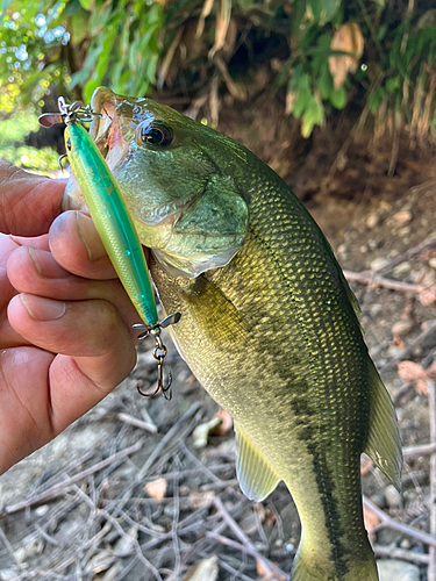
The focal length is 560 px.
Operator: What depth does the camera see the lure body at? In millimeters, please.
Robot: 225 mm
Operator: How far does pixel x=28, y=293 lie from the point of view of this shot? In millimeters, please.
Robot: 261 mm
Operator: How far away from the viewer does pixel x=280, y=311 sit? In millimeters, please.
Robot: 279 mm
